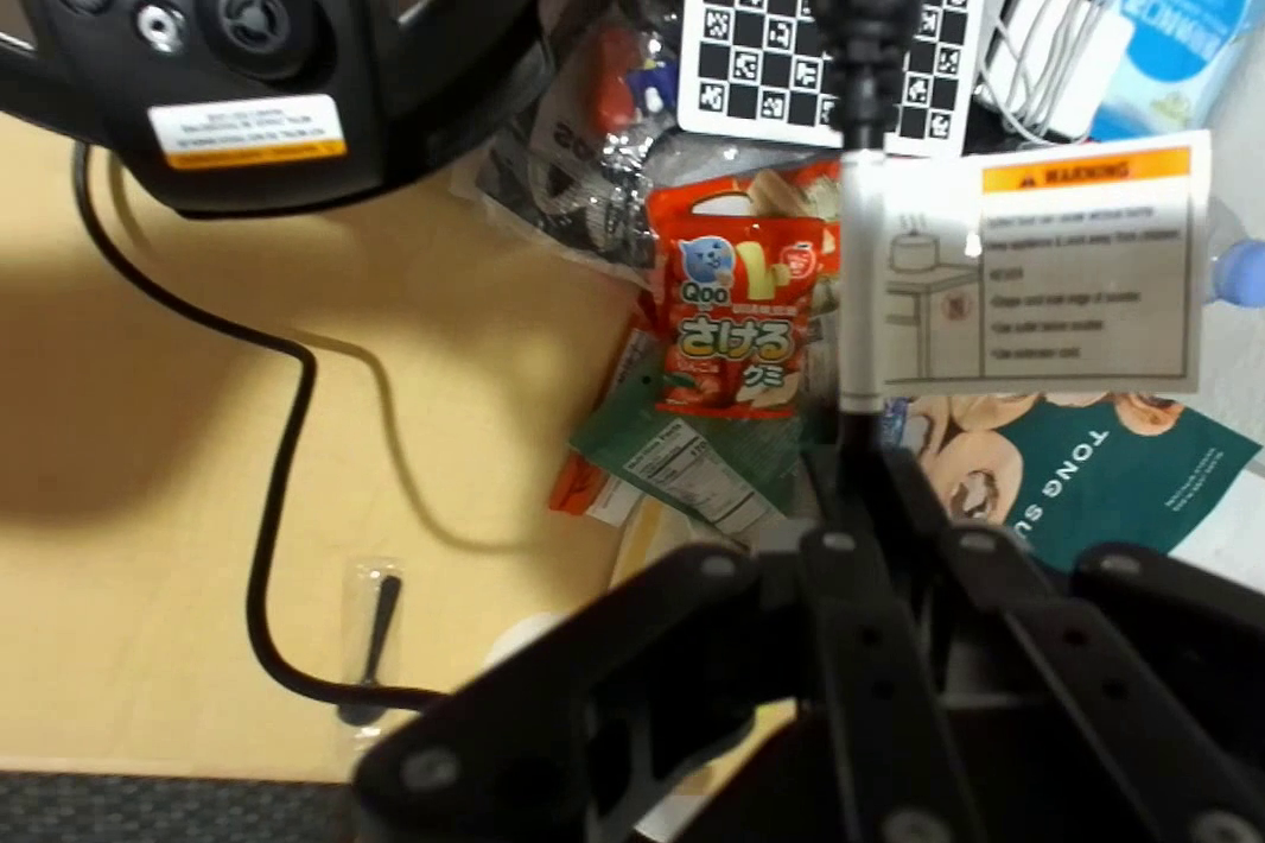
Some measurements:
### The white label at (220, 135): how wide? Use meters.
0.020 m.

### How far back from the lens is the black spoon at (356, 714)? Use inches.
26.6 in.

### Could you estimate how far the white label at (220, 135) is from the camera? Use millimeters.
270 mm.

